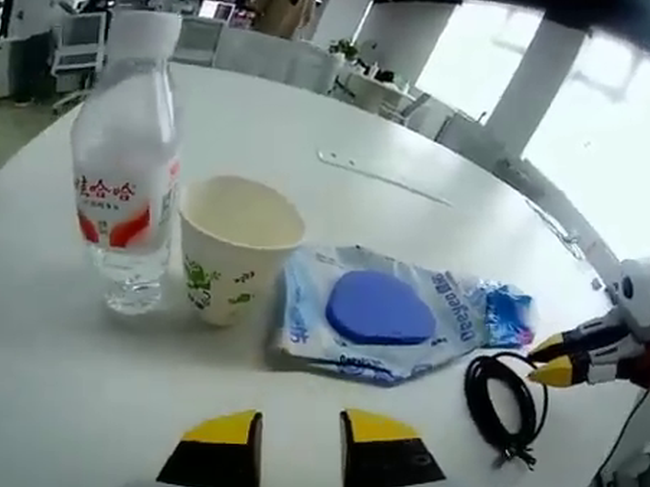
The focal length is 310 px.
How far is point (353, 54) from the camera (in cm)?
289.4
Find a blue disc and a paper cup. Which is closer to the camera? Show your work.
Blue disc: pixel (374, 310), depth ~ 25.0 cm
Paper cup: pixel (242, 228), depth ~ 19.3 cm
Comparison: 19.3 < 25.0
Answer: paper cup
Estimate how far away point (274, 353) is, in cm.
20.5
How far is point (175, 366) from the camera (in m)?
0.17
